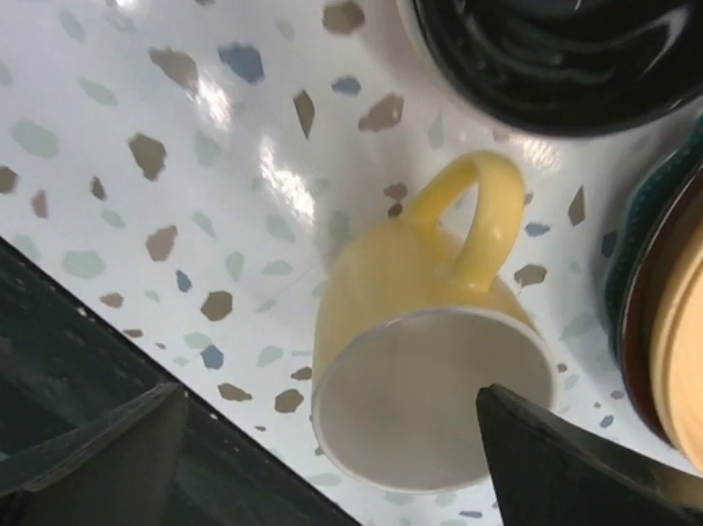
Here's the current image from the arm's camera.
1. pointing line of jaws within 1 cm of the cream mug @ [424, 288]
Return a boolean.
false
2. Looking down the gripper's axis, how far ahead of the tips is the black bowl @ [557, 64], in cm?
Something like 9.7 cm.
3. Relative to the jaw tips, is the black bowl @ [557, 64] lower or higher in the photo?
In the photo, the black bowl @ [557, 64] appears higher than the jaw tips.
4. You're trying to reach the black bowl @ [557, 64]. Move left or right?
The answer is right.
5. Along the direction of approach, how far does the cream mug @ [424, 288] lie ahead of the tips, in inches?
1.3 in along the approach axis.
